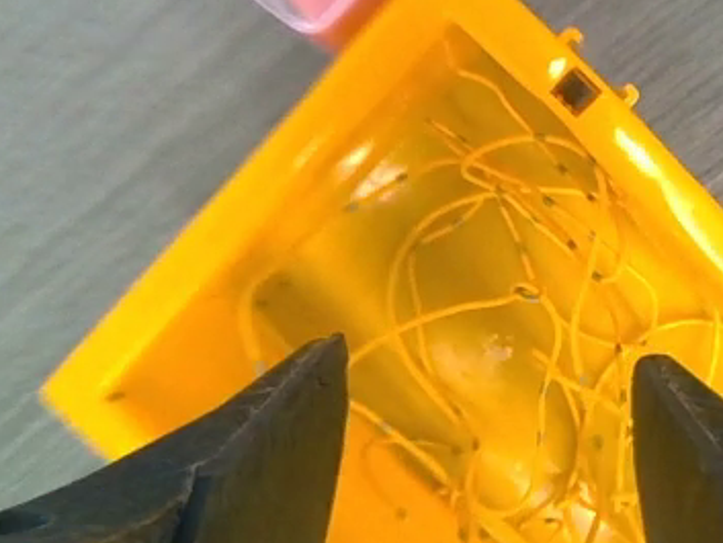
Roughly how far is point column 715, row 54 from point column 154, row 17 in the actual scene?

0.149 m

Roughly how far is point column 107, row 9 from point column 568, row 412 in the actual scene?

0.166 m

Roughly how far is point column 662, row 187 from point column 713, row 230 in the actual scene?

0.012 m

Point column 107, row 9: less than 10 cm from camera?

Nope

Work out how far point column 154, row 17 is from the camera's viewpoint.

0.249 m

